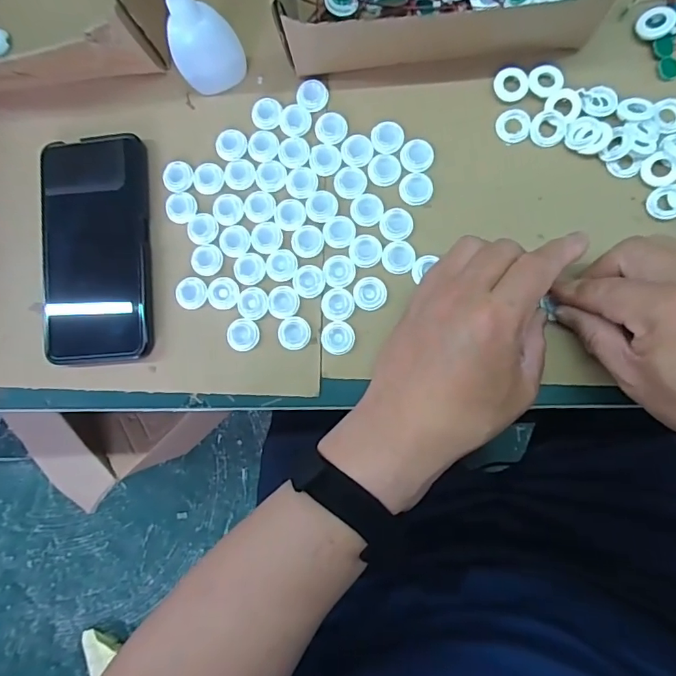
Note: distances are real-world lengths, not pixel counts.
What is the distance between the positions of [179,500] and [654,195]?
1.040 metres

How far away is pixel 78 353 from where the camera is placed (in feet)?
1.162

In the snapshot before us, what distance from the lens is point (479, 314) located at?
26.6cm

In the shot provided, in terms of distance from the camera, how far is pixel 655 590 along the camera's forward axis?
42.2 centimetres

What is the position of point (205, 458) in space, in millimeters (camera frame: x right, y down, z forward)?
(-292, 265, 1088)

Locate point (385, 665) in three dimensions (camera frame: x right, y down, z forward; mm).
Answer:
(30, 203, 306)

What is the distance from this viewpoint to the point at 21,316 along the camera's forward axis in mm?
371

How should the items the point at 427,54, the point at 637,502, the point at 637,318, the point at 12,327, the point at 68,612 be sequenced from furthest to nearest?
the point at 68,612, the point at 637,502, the point at 12,327, the point at 427,54, the point at 637,318

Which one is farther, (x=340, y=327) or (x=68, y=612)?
(x=68, y=612)

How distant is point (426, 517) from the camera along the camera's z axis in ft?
1.493

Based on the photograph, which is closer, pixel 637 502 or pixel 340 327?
pixel 340 327

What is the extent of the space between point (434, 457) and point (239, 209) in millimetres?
217

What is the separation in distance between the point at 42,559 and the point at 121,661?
1053 mm

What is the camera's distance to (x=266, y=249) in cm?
35.2

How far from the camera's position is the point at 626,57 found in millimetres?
339

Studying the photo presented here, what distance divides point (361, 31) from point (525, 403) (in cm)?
24.9

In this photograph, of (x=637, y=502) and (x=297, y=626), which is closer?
(x=297, y=626)

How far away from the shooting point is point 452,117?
0.347 metres

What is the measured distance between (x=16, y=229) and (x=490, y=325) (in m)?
0.341

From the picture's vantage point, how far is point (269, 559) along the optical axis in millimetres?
267

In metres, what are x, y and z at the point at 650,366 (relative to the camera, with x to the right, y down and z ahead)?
(0.163, 0.015, 0.258)

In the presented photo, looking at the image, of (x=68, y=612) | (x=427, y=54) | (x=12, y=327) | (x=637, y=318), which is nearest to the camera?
(x=637, y=318)

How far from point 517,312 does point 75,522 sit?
45.42 inches
